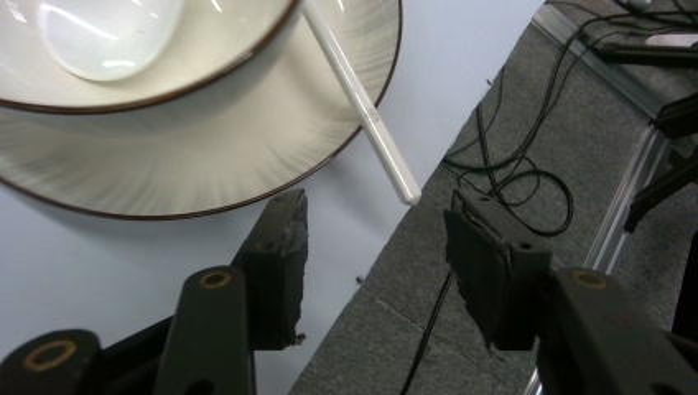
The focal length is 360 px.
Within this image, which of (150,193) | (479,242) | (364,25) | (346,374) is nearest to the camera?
(479,242)

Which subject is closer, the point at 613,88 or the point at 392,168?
the point at 392,168

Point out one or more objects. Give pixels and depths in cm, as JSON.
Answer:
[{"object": "plate", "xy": [188, 157], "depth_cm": 14.4}, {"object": "thin white stick", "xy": [362, 102], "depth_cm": 13.7}, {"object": "bowl", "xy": [218, 46], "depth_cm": 15.7}]

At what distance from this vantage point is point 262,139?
0.152 metres

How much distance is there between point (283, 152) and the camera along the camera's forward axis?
0.485 ft

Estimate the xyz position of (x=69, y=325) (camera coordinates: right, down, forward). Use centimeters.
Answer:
(-10.7, 4.9, 13.6)

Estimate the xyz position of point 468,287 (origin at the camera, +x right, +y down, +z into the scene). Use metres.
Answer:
(0.029, 0.022, 0.088)

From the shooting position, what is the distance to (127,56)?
14.7 cm

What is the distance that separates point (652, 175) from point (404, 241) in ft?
2.615

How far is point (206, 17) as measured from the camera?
6.25 inches

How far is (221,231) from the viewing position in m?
0.152

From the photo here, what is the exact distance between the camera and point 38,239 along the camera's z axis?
138 mm

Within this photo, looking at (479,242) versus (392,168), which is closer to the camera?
(479,242)

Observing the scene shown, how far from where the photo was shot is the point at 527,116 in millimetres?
971

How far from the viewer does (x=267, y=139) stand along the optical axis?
152mm

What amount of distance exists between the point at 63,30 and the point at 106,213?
8.5 centimetres

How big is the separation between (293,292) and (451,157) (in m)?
0.879

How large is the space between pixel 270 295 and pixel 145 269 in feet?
0.323
